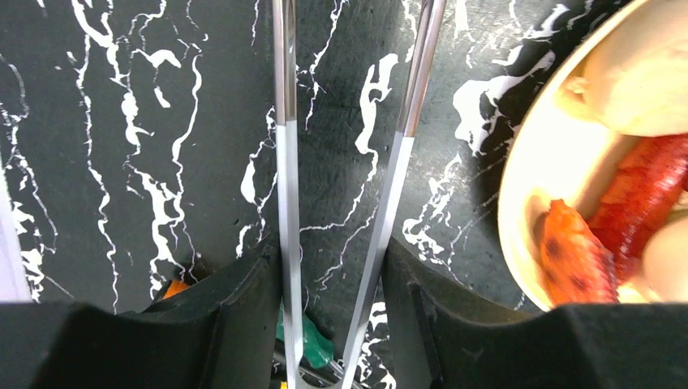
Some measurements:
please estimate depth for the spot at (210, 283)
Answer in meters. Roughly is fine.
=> ~0.09m
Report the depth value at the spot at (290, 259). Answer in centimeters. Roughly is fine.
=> ~13cm
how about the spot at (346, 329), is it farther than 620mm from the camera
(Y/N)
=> N
